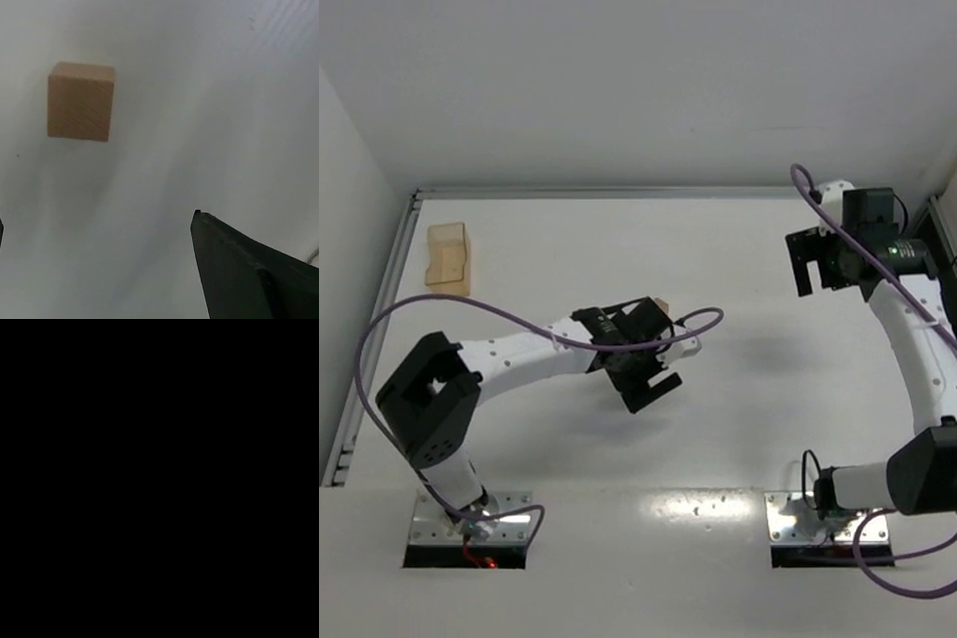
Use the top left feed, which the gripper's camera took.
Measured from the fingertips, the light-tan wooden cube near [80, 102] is 2.2 in away.
